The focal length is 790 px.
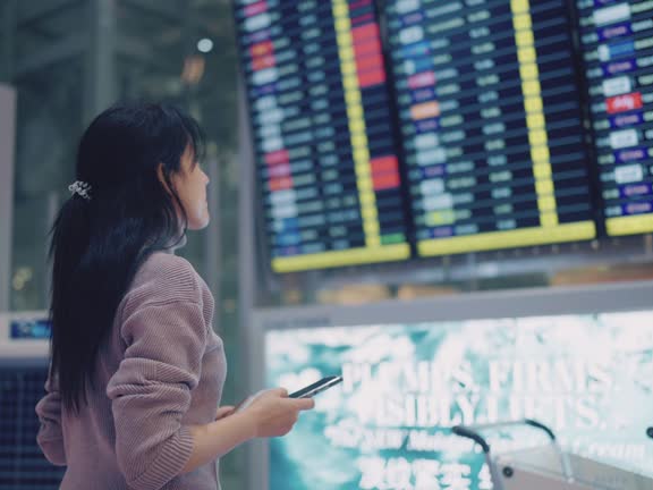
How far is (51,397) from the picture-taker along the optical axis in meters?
1.62

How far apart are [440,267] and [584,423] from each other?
2.34 ft

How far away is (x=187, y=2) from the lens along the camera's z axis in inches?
159

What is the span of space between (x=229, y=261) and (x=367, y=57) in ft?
4.26

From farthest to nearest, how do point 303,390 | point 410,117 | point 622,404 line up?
point 410,117, point 622,404, point 303,390

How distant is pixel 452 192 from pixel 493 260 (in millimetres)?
260

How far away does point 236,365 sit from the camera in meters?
3.17

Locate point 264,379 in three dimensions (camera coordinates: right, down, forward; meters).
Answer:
(-0.22, 0.47, 2.75)

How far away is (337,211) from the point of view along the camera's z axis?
279 cm

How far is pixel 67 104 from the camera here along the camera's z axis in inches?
158

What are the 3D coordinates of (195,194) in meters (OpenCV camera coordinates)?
(-0.25, -0.10, 1.49)

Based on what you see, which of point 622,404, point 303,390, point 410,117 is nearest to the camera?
point 303,390

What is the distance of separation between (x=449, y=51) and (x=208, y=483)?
168 cm

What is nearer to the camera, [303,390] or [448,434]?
[303,390]

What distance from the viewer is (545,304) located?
2272mm

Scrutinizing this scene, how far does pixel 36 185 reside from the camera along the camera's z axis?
409 centimetres

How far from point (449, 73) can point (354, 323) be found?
872 millimetres

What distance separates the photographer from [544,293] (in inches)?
89.7

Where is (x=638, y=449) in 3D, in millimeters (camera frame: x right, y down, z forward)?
(827, 542, 2107)

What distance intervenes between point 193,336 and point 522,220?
143 cm

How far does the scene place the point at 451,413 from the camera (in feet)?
7.84

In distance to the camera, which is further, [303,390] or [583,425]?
[583,425]

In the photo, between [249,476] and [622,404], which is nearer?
[622,404]
